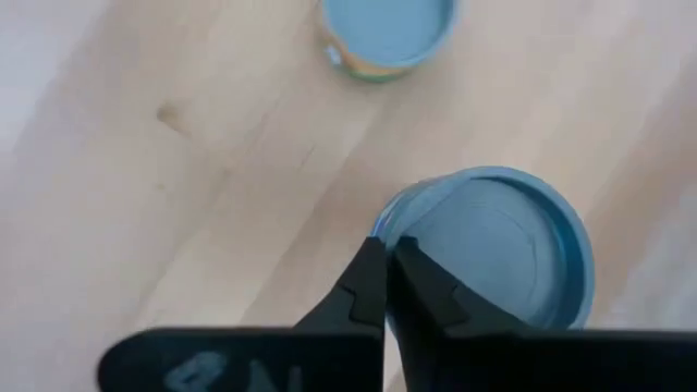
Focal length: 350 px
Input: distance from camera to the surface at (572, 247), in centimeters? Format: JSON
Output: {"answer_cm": 11.5}
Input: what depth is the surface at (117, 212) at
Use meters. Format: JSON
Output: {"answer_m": 0.174}
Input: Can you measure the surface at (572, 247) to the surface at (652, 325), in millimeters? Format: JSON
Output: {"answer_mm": 178}
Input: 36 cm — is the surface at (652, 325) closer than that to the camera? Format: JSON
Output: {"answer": true}
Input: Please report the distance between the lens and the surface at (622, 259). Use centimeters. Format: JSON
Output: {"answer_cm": 21.7}
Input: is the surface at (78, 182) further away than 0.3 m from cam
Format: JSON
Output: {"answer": false}
